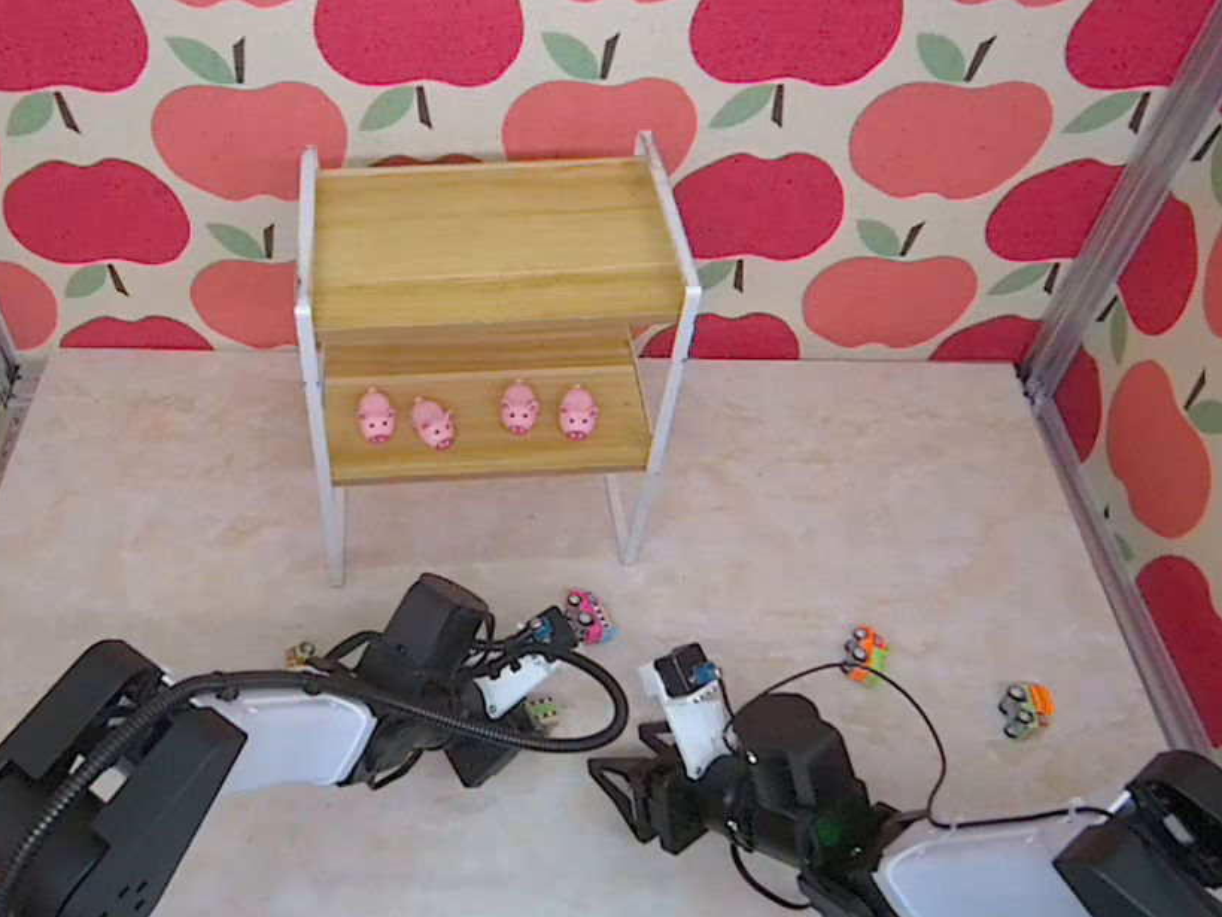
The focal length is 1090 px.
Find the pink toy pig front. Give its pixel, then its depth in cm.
(577, 410), 95.0 cm
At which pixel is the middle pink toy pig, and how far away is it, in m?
(434, 425), 0.936 m
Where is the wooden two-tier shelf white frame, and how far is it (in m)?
(464, 319), 0.802 m
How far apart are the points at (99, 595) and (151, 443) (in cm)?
19.9
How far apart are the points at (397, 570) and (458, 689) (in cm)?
24.4
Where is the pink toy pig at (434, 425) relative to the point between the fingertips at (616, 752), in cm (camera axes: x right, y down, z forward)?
-15.2, -27.3, 2.8
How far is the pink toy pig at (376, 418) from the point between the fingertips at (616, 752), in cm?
34.7
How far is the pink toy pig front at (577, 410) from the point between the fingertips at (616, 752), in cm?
29.1
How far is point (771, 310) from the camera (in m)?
1.227
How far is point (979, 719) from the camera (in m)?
0.969
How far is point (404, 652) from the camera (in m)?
0.765
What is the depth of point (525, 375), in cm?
98.4
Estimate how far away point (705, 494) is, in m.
1.127
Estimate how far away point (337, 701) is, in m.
0.668
